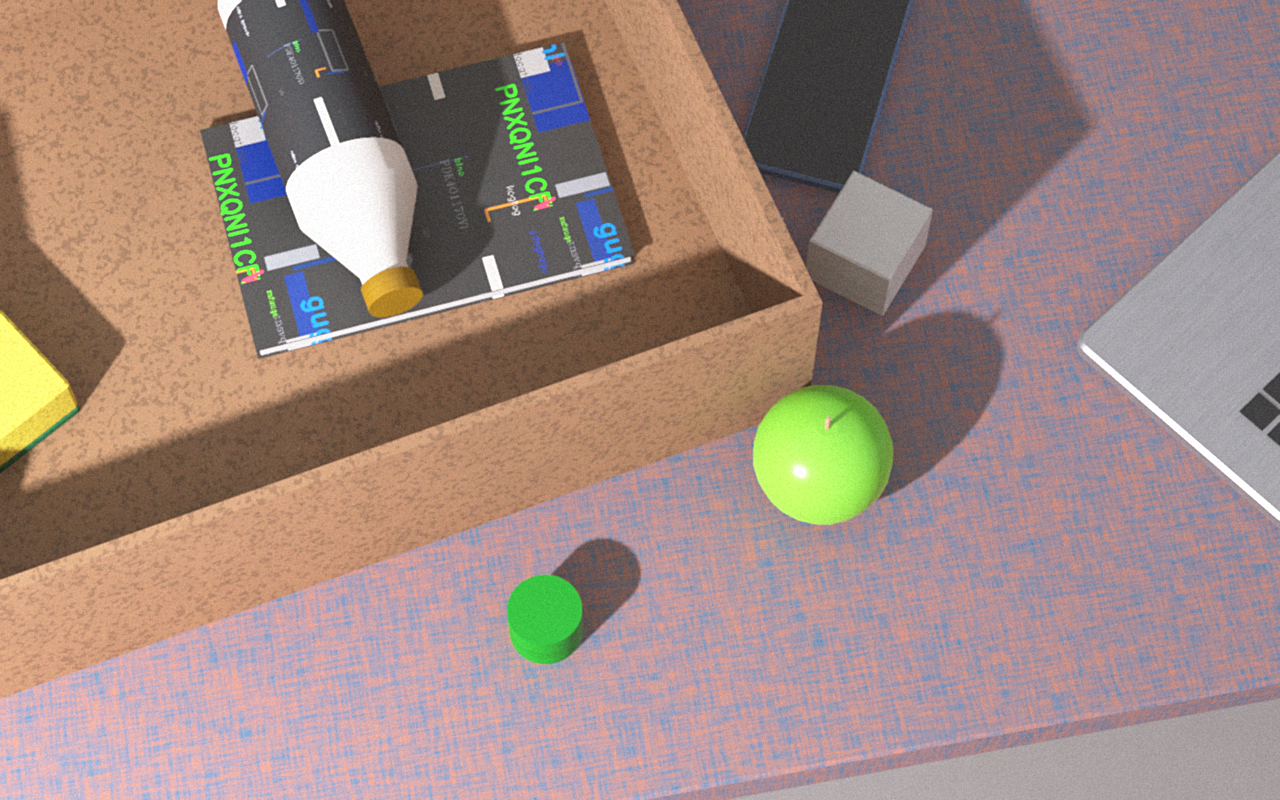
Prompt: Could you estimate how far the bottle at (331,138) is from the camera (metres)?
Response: 1.38

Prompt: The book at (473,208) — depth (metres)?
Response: 1.44

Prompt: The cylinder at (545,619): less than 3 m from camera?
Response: Yep.

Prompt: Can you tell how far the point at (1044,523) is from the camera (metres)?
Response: 1.38

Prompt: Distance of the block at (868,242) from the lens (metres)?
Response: 1.40

